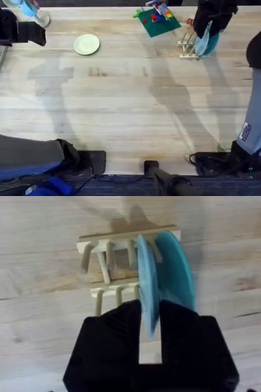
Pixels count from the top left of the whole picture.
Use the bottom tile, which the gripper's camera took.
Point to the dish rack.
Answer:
[110, 265]

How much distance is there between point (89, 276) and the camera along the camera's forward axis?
0.926 feet

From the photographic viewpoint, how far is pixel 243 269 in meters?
0.29

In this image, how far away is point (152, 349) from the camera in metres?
0.38

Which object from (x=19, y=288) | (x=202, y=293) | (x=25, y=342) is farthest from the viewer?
(x=25, y=342)

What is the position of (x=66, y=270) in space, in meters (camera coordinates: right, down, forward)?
(-0.085, -0.031, 0.275)

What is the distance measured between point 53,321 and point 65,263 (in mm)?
107

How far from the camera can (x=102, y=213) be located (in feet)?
0.76

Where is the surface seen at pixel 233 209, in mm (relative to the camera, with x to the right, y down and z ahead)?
(129, -106, 237)

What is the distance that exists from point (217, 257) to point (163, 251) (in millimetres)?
113

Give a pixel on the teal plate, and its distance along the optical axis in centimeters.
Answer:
(177, 267), 19.2 centimeters

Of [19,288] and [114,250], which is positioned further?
[19,288]

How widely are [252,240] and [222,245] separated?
0.140 ft

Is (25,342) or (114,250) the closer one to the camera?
(114,250)

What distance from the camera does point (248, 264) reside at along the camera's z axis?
286mm

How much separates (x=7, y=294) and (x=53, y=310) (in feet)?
0.20

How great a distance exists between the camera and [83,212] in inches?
9.11

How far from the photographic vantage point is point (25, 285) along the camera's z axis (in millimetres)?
284

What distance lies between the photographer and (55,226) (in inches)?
9.45
